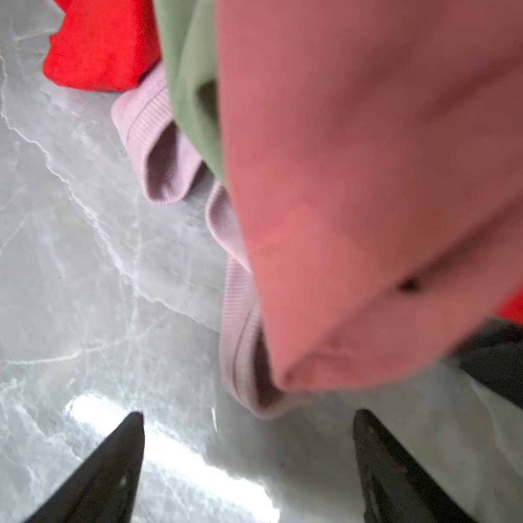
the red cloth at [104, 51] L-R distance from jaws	Left: 6.5 cm.
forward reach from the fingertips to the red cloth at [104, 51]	10.3 cm.
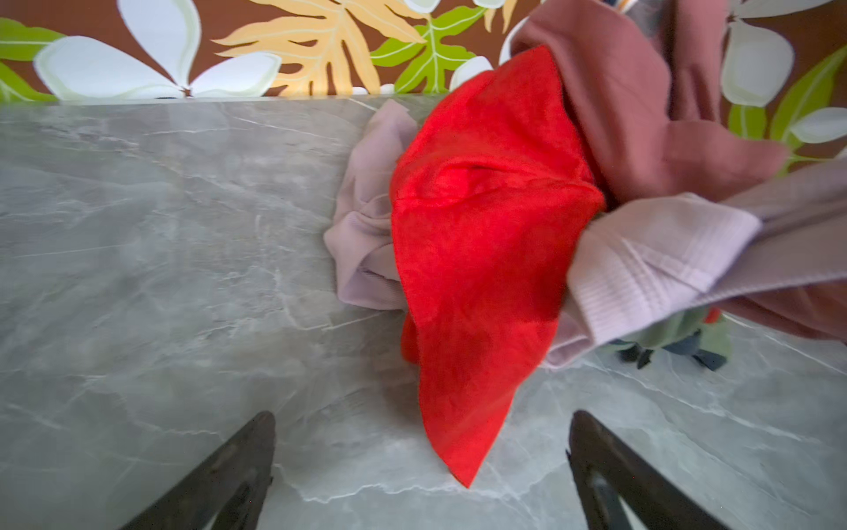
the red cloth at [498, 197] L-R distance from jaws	Right: 4.3 cm.
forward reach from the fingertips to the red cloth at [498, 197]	9.3 cm.
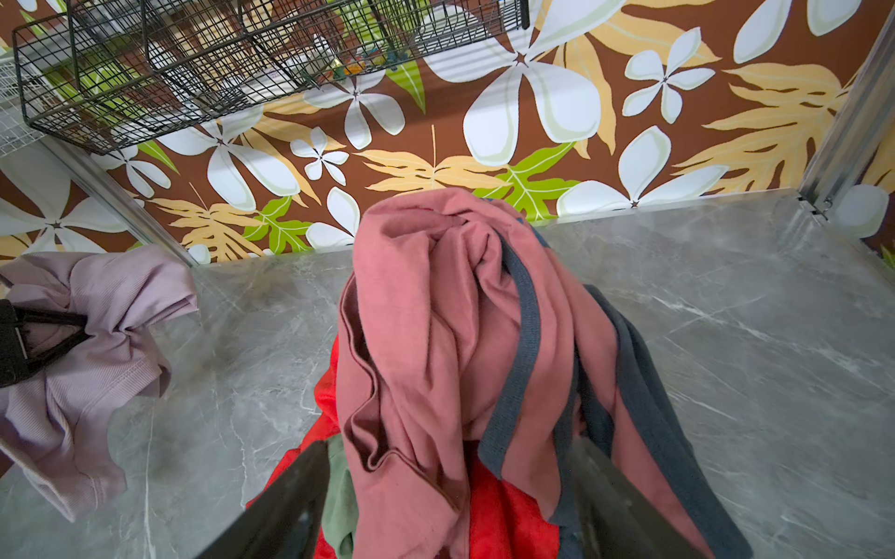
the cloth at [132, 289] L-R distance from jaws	Left: 34.4 cm.
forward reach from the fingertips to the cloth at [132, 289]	24.5 cm.
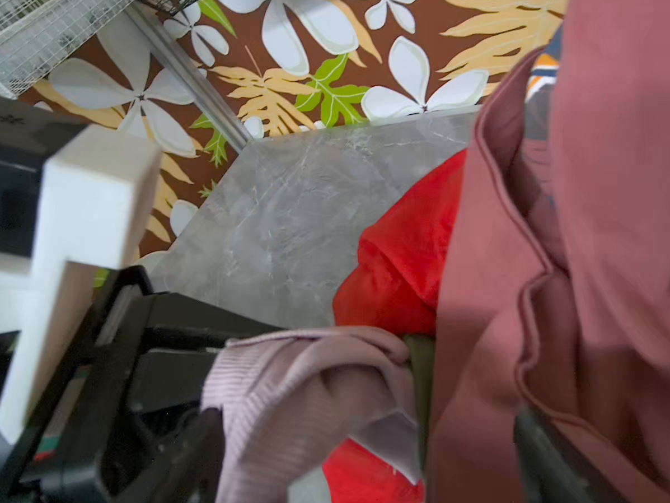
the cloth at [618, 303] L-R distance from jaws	Right: 8.7 cm.
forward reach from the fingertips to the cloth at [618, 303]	3.8 cm.
